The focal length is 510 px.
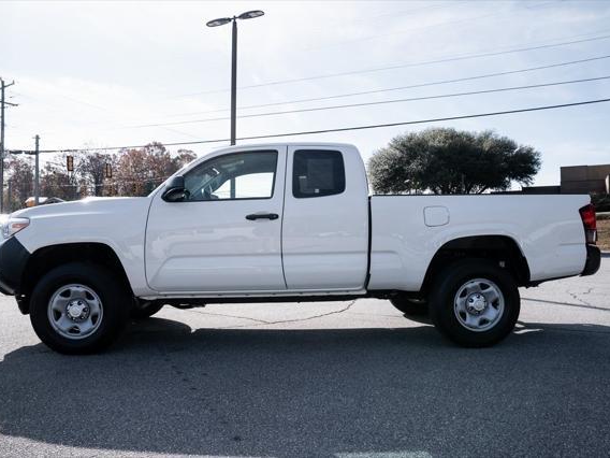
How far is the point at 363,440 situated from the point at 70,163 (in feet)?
119

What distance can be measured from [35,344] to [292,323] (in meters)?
2.96

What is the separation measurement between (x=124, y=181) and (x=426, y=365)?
69.8 metres

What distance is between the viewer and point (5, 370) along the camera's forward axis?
4.62m

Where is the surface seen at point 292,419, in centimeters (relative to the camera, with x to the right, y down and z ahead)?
(-8, 126, 340)

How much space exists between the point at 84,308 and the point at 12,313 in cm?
316

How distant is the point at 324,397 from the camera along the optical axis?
3.81 meters

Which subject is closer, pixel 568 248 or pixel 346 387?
pixel 346 387

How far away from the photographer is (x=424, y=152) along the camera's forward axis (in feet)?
140

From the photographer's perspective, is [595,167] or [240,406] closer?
[240,406]

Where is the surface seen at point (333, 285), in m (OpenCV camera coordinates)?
(0.28, 0.56, 5.15)

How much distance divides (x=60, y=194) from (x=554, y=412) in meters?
80.6

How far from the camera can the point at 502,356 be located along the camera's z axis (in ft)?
15.9

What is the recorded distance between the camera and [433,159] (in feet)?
137

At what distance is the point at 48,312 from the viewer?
5.06 meters

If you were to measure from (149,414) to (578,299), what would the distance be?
7.33 metres

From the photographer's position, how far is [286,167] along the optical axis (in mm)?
5289

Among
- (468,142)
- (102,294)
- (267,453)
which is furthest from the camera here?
(468,142)

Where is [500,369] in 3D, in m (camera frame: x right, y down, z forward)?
(1.69, 1.21, 4.44)

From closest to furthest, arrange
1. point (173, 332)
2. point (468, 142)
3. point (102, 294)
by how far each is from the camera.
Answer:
point (102, 294) < point (173, 332) < point (468, 142)

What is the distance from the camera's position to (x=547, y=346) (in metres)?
5.20

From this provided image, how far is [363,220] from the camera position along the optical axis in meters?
5.11

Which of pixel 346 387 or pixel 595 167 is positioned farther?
pixel 595 167
